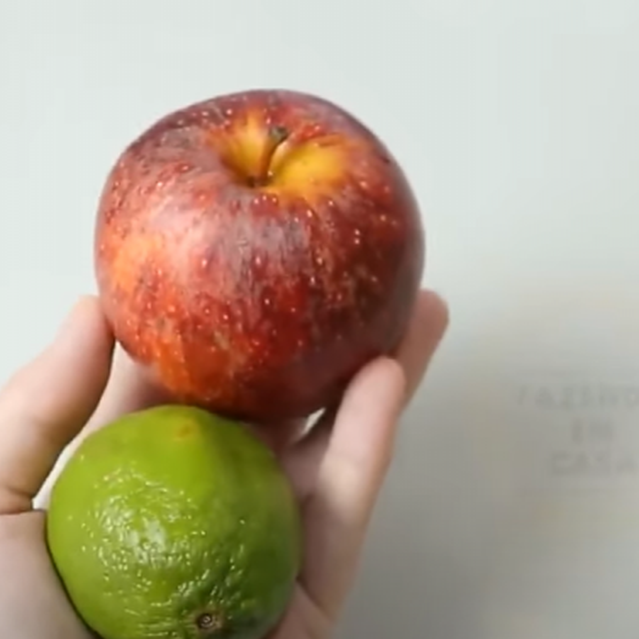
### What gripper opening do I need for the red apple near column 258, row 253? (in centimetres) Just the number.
6.9

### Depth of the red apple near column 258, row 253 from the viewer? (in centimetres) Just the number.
42.6

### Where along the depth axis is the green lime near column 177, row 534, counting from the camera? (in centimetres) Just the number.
39.0

